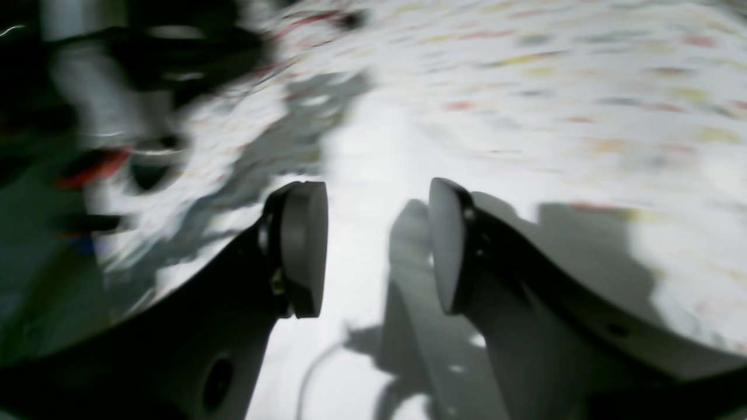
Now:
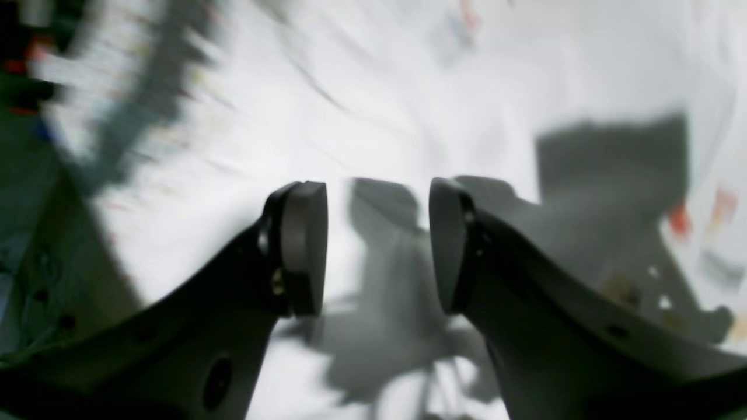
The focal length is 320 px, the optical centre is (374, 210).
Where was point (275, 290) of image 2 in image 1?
on the gripper
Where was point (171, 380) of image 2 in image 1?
on the gripper
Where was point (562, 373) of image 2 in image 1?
on the gripper
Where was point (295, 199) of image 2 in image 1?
on the gripper
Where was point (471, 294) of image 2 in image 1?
on the gripper
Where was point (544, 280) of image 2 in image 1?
on the gripper
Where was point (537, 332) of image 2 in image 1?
on the gripper
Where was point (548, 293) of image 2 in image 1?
on the gripper
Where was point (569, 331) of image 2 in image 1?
on the gripper
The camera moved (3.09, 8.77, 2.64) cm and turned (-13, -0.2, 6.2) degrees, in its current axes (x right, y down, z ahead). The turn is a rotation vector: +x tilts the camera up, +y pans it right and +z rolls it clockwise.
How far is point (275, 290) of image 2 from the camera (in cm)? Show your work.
Same point in image 1: it moves with the camera, so can't triangulate
Depth ≈ 8.6 cm
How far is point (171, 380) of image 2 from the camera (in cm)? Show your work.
Same point in image 1: it moves with the camera, so can't triangulate
Depth ≈ 5.2 cm
